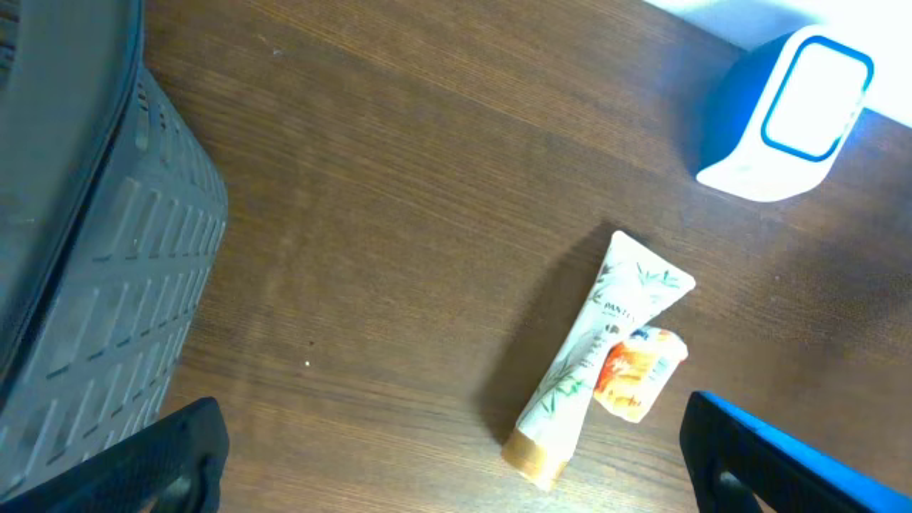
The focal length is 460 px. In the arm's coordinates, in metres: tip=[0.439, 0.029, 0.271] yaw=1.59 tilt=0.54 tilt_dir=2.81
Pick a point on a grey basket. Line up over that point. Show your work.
Grey basket: at (103, 329)
Spot straight below the gripper: (383, 314)
Error right in the picture ≈ -0.109 m
Error up in the picture ≈ 0.009 m, ignoring height (the point only appears below the landing spot because of the viewpoint)
Picture right, in the arm's axes = (cos(yaw), sin(yaw)) = (cos(1.59), sin(1.59)) = (-0.019, 1.000)
Picture up, in the arm's axes = (-sin(yaw), cos(yaw)) = (-1.000, -0.019)
Move = error right · picture right + error up · picture up = -0.109 · (-0.019, 1.000) + 0.009 · (-1.000, -0.019) = (-0.007, -0.109) m
New position = tip + move = (0.439, 0.029) + (-0.007, -0.109) = (0.432, -0.080) m
Distance to move = √((-0.007)² + (-0.109)²) = 0.109 m
Lined up to begin with (within 0.02 m)? 0.109 ≥ 0.02, so no
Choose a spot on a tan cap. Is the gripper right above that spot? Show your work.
Tan cap: at (539, 468)
Spot straight below the gripper: (383, 314)
Error right in the picture ≈ 0.118 m
Error up in the picture ≈ -0.114 m
Picture right, in the arm's axes = (cos(yaw), sin(yaw)) = (cos(1.59), sin(1.59)) = (-0.019, 1.000)
Picture up, in the arm's axes = (-sin(yaw), cos(yaw)) = (-1.000, -0.019)
Move = error right · picture right + error up · picture up = 0.118 · (-0.019, 1.000) + (-0.114) · (-1.000, -0.019) = (0.112, 0.120) m
New position = tip + move = (0.439, 0.029) + (0.112, 0.120) = (0.551, 0.149) m
Distance to move = √(0.112² + 0.120²) = 0.164 m
Lined up (within 0.02 m)? 0.164 ≥ 0.02, so no
